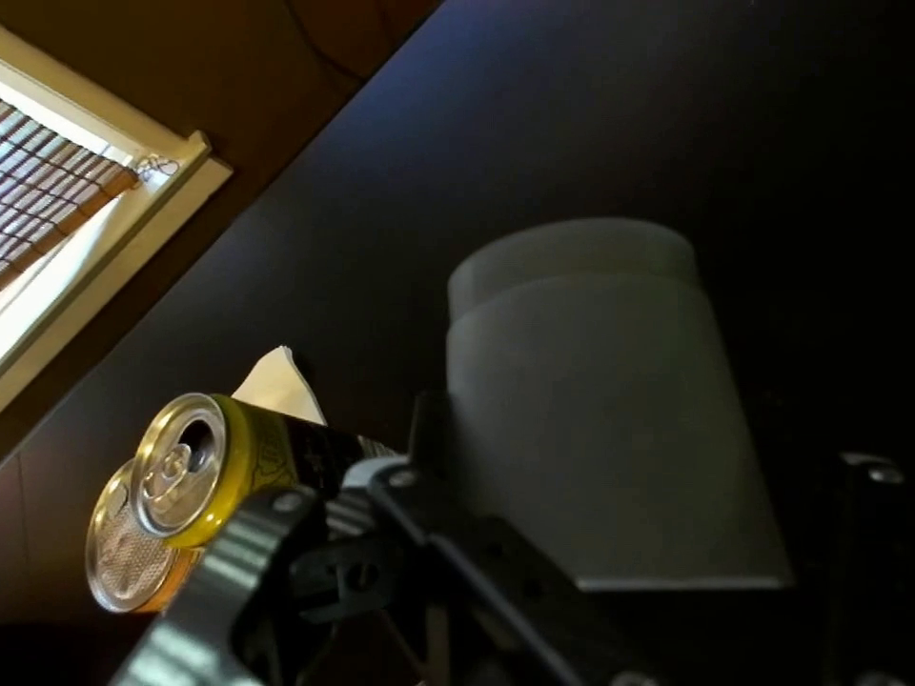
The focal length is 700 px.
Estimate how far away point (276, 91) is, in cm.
102.8
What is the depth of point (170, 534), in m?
0.246
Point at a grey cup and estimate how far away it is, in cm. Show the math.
Location: (598, 400)
Edge pixels: (452, 470), (735, 385)
Size in pixels = sqrt((735 - 452)^2 + (470 - 385)^2) = 295 px
Real size: about 6.1 cm
Distance from the camera = focal length * real size / size in pixels = 700 * 6.1 / 295 = 14.5 cm
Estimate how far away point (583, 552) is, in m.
0.119
